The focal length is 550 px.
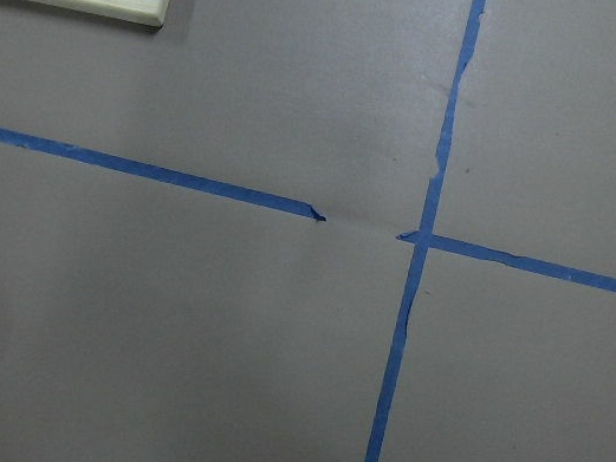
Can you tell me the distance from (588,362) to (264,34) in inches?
13.36

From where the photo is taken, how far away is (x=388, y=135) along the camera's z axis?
0.404 m

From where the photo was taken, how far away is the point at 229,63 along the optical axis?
0.405 meters

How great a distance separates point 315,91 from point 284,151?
5.1cm

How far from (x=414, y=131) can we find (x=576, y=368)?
0.210 metres

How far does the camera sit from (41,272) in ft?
1.282

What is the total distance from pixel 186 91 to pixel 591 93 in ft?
1.000

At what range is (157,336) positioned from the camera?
389 mm

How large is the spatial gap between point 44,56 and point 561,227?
1.313 feet

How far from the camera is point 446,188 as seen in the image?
1.320 feet

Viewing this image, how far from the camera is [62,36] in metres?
0.403

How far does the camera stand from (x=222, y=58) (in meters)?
0.405

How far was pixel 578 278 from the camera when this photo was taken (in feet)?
1.313

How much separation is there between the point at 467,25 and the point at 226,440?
0.353 m

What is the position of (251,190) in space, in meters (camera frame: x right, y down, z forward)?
(-0.041, -0.029, 0.398)

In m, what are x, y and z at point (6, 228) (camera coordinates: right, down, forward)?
(-0.214, -0.002, 0.392)

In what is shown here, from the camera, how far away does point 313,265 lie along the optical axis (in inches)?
15.58

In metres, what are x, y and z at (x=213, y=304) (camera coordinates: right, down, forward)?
(-0.067, 0.052, 0.392)
